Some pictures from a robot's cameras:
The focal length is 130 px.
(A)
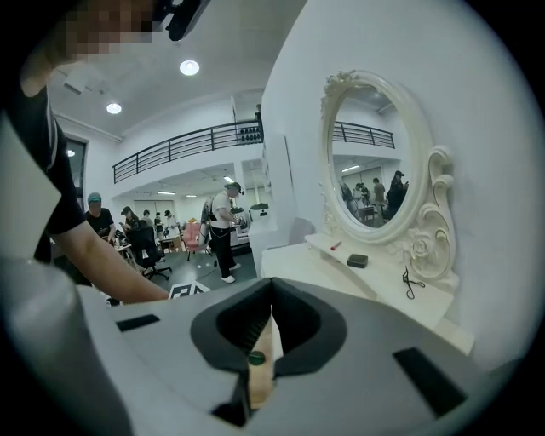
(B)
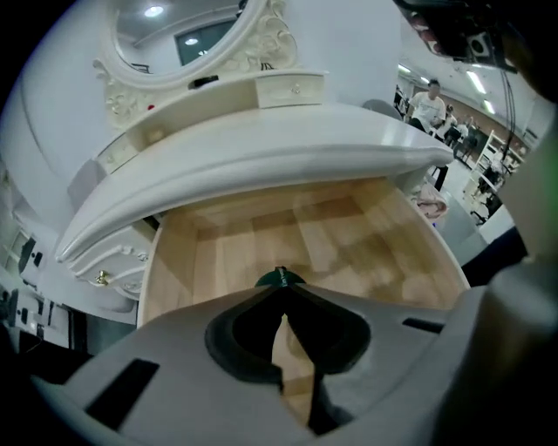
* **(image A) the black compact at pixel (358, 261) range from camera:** 0.37 metres.
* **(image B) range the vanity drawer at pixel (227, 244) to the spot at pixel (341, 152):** 0.18 metres.
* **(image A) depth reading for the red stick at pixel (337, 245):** 0.56 metres.
